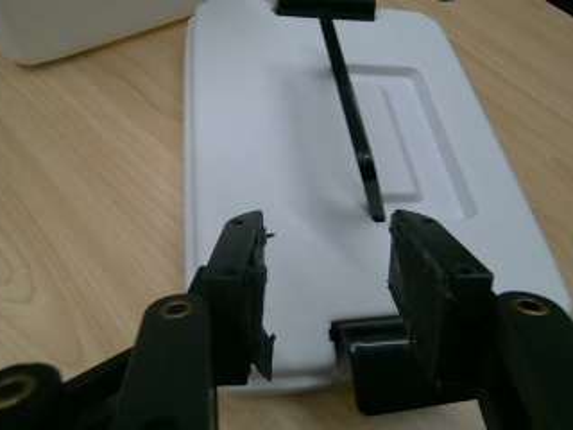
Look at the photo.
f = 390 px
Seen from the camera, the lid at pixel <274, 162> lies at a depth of 19 centimeters.
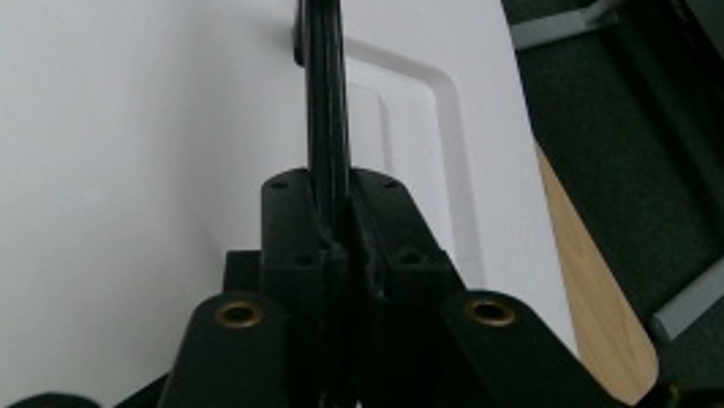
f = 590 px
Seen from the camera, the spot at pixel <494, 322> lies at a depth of 7 centimeters.
